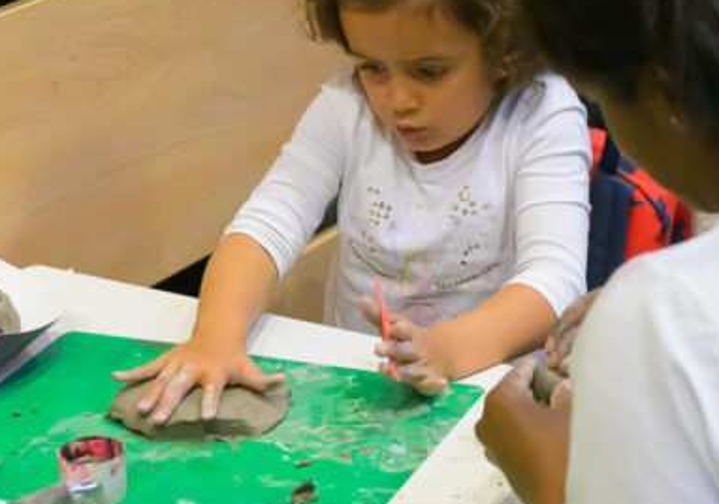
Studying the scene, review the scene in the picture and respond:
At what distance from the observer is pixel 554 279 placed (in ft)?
4.43

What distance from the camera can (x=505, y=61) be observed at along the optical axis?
1403 mm

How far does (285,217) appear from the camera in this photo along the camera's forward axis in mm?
1486

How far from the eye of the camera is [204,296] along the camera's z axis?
1361mm

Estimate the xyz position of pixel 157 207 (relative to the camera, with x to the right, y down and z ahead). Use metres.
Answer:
(-0.28, -0.06, 1.75)

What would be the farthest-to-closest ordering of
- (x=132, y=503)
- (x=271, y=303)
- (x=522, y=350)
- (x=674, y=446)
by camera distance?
(x=271, y=303), (x=522, y=350), (x=132, y=503), (x=674, y=446)

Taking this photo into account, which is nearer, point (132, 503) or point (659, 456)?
point (659, 456)

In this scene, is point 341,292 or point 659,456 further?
point 341,292

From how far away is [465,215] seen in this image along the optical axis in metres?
1.49

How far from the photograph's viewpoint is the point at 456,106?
4.57ft

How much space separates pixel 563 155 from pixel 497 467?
0.51 metres

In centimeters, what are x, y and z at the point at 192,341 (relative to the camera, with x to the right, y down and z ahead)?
(-17, 9, 128)

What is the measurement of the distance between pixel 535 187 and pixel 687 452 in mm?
802

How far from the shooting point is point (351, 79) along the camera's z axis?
1554 millimetres

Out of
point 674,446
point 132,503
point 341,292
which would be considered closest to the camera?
point 674,446

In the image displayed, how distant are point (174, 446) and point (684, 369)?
623 millimetres

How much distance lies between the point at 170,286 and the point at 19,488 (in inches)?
31.8

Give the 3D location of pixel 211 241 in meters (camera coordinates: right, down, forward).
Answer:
(-0.21, -0.02, 1.86)

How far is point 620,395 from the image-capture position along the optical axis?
2.14ft

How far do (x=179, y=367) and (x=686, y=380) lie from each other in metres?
0.68

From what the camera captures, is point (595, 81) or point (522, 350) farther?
point (522, 350)

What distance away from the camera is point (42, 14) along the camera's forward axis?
1.51 m
